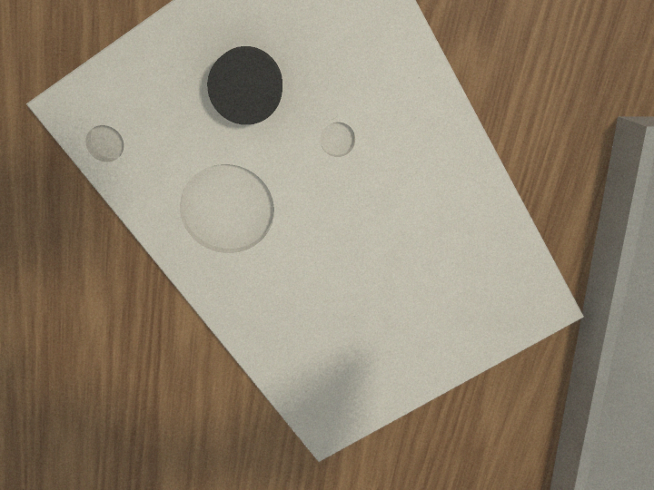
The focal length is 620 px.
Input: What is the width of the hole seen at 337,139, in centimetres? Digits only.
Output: 1
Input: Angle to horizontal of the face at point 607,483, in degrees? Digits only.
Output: 0
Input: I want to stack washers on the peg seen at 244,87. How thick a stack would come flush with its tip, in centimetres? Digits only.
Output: 1
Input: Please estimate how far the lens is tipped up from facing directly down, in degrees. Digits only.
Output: 22
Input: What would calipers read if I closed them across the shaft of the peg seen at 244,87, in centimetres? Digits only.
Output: 2
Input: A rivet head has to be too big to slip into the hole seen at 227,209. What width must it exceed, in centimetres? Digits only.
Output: 3
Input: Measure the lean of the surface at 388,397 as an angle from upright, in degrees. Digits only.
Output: 90
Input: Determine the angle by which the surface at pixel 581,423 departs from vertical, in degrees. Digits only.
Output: 0
